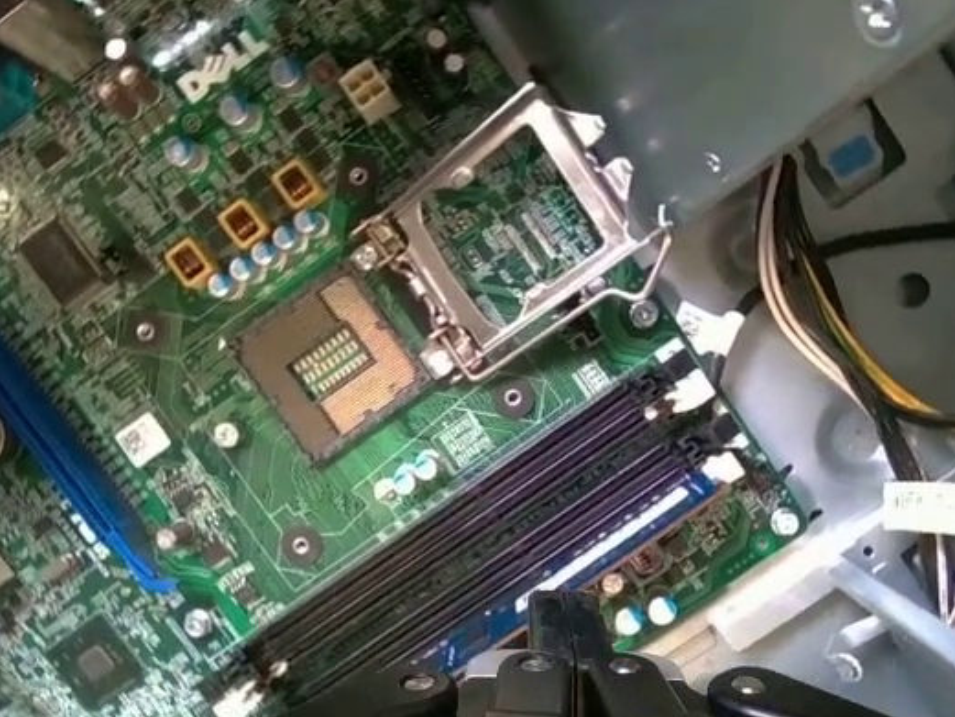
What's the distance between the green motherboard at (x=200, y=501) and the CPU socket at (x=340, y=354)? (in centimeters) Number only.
5.9
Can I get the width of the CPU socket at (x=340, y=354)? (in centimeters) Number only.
3.9
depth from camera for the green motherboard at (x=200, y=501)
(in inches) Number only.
8.2
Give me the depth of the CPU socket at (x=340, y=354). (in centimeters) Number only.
20.5
